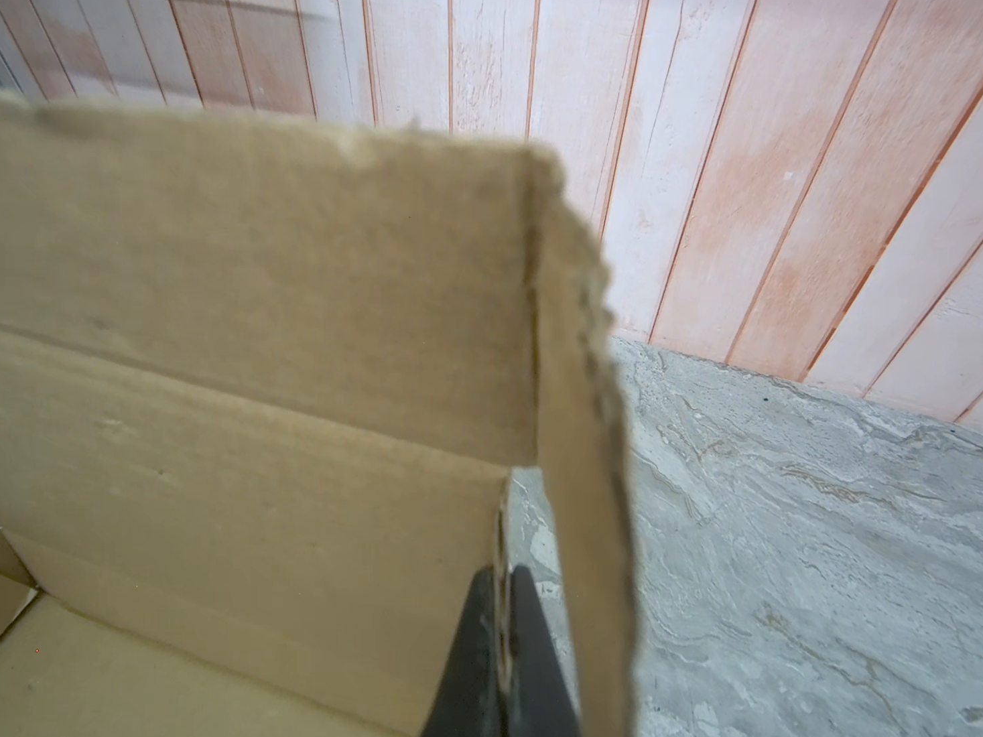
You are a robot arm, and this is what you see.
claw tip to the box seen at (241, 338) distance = 6.8 cm
